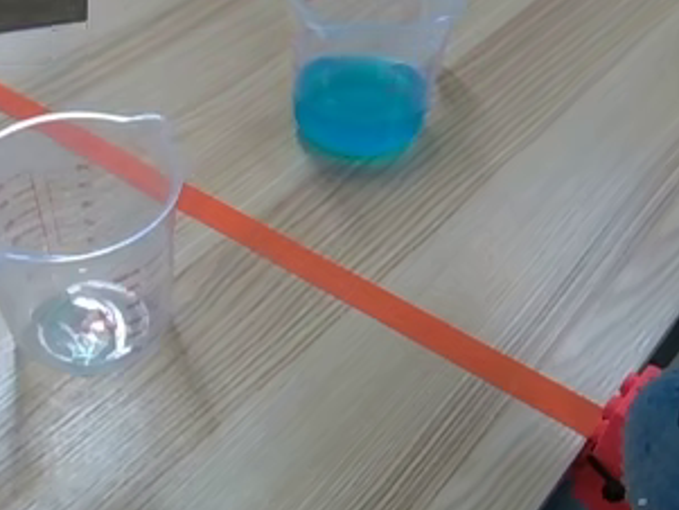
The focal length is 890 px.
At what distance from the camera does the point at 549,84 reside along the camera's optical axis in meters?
0.602

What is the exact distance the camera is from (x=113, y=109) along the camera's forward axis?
548mm

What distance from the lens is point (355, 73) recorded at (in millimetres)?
484

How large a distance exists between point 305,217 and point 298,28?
0.322 feet

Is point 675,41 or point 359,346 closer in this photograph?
point 359,346

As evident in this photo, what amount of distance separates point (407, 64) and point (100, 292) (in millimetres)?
220

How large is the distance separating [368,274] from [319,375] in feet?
0.240

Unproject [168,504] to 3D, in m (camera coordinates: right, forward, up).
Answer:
(-0.069, 0.345, -0.101)

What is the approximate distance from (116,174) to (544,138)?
271 millimetres

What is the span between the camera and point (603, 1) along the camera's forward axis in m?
0.691

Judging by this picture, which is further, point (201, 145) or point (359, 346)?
point (201, 145)

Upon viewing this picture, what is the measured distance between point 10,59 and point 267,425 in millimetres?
343

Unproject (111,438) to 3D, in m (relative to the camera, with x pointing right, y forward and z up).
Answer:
(-0.097, 0.365, -0.078)

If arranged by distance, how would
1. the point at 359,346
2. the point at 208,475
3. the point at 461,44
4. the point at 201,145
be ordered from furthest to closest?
the point at 461,44 > the point at 201,145 > the point at 359,346 > the point at 208,475

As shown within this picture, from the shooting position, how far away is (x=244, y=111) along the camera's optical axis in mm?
555

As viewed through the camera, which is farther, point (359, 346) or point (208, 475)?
point (359, 346)

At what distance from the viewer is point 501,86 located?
596 mm

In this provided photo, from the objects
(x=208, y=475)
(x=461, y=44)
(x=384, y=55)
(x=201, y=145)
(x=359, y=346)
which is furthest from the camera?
(x=461, y=44)

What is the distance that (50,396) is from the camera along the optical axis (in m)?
0.379

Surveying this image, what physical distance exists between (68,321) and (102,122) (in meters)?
0.089

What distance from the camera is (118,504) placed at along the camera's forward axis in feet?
1.122

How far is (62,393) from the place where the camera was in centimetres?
38.0

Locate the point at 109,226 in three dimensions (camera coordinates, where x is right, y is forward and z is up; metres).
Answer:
(-0.110, 0.417, 0.014)
